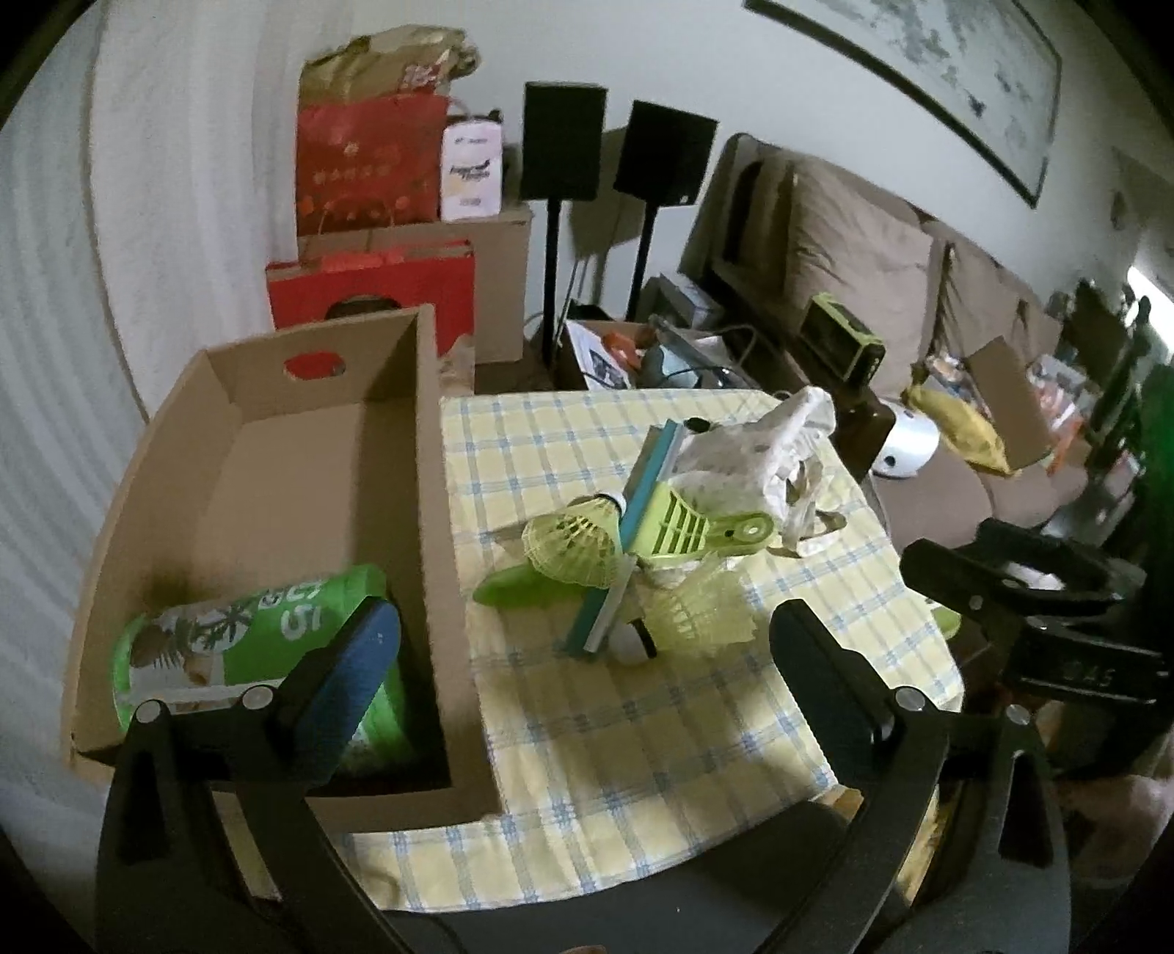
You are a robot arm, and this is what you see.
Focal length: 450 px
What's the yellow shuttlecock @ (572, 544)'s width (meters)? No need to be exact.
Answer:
Roughly 0.06 m.
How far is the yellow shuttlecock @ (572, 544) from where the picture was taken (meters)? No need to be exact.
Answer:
I'd say 0.27 m.
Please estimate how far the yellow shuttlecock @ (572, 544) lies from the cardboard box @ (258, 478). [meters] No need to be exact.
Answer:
Around 0.25 m, point to point.
